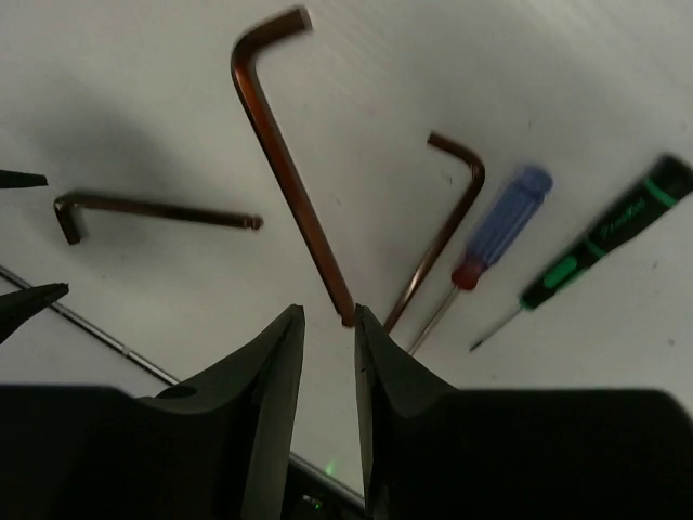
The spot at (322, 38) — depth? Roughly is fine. Looks like 8 in.
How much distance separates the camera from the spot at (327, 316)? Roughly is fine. The depth is 11 in.
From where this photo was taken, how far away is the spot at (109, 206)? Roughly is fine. That's 11 in.
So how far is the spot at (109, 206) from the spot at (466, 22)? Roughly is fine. roughly 9 in
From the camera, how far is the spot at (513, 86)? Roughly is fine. The spot at (513, 86) sits about 7 in away.
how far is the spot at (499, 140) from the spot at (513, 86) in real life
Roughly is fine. Best guess: 1 in.
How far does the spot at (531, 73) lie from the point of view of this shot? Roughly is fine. About 7 in from the camera.
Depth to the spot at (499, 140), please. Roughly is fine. About 8 in from the camera.
